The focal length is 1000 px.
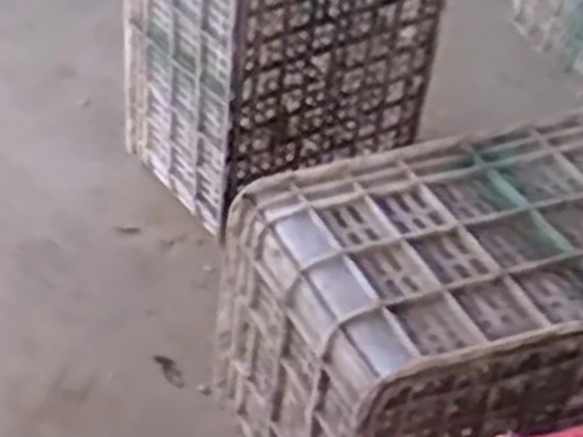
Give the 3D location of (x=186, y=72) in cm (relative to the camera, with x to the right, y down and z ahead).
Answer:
(-14.3, -19.9, 135.2)

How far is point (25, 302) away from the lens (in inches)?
51.76

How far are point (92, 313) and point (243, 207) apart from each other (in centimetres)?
40.0

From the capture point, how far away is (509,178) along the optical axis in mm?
1069

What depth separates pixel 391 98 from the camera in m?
1.464

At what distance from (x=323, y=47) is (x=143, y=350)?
18.15 inches

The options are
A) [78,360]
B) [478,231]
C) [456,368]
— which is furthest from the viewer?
[78,360]

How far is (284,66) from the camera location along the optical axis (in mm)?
1291

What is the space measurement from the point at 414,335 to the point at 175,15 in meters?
0.627

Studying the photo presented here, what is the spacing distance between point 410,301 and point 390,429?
114mm

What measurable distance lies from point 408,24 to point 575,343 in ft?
1.917

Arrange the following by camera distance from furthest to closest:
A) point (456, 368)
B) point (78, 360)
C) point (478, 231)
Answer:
point (78, 360) → point (478, 231) → point (456, 368)

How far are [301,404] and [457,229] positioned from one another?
0.226 meters

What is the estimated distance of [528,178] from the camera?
3.526 feet

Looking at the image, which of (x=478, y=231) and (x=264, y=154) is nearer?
(x=478, y=231)

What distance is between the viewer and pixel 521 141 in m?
1.115

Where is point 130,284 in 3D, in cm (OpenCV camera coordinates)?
(-22.4, 9.2, 138.0)

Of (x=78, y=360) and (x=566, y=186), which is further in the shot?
(x=78, y=360)

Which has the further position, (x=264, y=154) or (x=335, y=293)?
(x=264, y=154)

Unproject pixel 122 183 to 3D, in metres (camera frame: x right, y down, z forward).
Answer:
(-0.264, -0.055, 1.548)

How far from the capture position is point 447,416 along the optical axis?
91.6cm

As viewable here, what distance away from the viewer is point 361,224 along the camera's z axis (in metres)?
1.000

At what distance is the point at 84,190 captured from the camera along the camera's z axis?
58.03 inches
